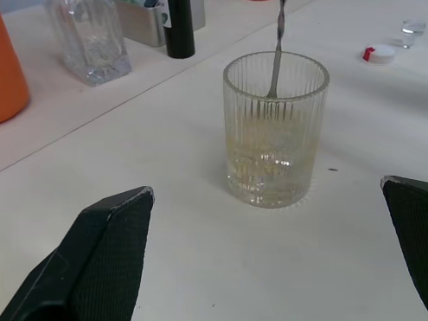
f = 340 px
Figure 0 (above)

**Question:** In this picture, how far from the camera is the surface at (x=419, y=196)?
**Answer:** Roughly 0.079 m

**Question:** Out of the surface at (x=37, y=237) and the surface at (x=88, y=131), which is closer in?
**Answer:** The surface at (x=37, y=237)

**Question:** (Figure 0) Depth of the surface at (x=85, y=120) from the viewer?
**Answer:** Roughly 0.363 m

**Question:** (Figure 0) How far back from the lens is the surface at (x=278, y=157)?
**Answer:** Roughly 0.225 m

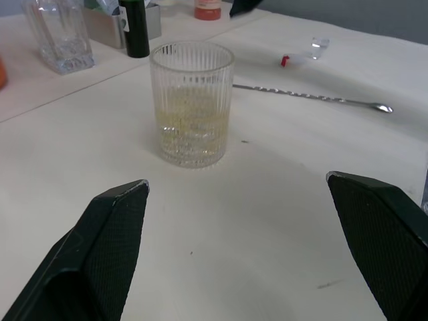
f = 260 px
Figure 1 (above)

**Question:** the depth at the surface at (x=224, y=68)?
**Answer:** Roughly 0.201 m

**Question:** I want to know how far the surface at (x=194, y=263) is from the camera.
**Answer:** Roughly 0.179 m

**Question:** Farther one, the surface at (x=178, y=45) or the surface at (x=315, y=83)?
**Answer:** The surface at (x=315, y=83)

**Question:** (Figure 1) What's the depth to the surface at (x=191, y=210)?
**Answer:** Roughly 0.214 m

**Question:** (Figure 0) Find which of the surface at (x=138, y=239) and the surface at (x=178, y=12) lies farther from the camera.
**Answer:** The surface at (x=178, y=12)

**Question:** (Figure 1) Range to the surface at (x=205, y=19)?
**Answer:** Roughly 0.604 m

